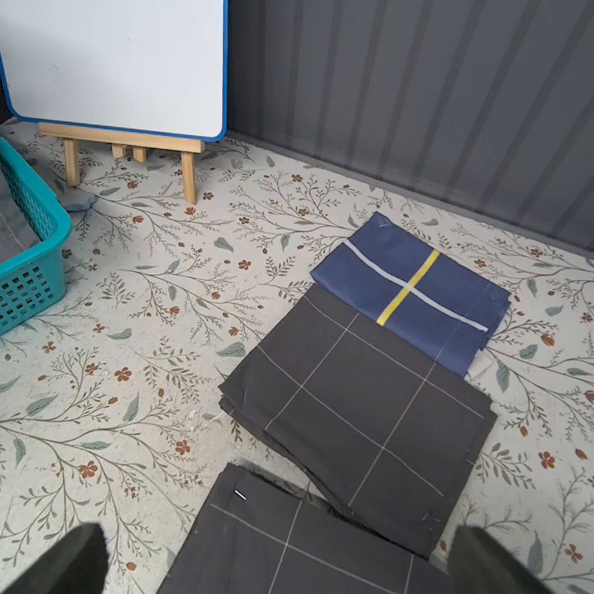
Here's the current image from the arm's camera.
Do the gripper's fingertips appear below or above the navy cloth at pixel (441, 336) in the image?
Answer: below
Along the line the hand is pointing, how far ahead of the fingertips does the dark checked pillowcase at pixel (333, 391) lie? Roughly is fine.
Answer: 28 cm
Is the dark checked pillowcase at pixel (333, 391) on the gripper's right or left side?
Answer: right
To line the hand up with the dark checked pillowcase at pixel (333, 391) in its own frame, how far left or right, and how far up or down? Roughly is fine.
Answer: 5 cm to the right / 16 cm down
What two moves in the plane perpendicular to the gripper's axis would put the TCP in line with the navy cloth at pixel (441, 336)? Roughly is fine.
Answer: 18 cm to the right / 13 cm down
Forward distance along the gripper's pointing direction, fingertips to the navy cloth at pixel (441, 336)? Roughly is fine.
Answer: 34 cm
